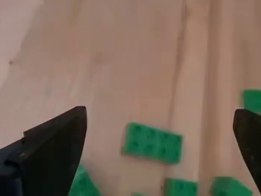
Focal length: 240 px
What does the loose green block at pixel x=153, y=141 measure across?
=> roughly 0.033 m
